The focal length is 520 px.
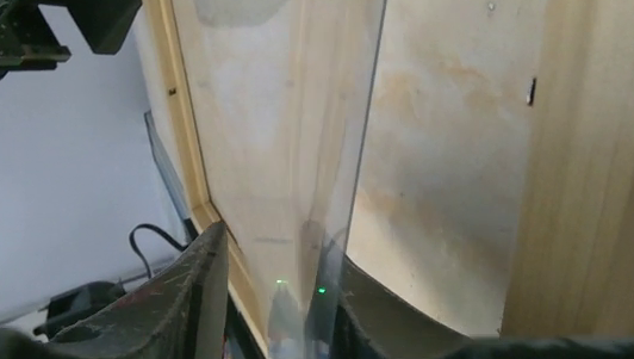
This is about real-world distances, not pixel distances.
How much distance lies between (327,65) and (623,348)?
0.13 m

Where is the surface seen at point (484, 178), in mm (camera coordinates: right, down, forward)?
(33, 0, 106)

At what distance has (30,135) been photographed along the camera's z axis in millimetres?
620

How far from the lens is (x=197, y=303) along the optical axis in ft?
0.29

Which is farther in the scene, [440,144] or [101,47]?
[101,47]

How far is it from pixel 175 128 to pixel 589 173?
1.107ft

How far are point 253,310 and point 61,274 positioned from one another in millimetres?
548

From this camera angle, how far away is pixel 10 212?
66.3 cm

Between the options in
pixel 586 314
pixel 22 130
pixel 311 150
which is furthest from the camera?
pixel 22 130

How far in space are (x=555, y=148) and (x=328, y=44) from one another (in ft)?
0.29

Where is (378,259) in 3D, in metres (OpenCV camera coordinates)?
(0.018, 0.024, 0.161)

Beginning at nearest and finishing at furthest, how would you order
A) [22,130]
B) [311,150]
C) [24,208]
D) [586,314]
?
[586,314] → [311,150] → [22,130] → [24,208]

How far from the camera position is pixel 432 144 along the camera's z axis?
0.389 feet

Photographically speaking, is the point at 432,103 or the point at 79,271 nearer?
the point at 432,103

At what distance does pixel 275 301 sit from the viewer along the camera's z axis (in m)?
0.29

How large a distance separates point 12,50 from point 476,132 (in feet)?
1.05

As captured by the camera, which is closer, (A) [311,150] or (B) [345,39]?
(B) [345,39]

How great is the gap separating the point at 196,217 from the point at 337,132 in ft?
0.87

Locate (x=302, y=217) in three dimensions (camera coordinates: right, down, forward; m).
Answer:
(-0.007, 0.016, 0.214)

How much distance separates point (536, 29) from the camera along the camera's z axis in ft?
0.27

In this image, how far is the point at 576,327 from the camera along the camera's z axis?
0.08 metres

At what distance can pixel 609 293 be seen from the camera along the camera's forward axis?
72 mm

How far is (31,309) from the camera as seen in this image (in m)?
0.76
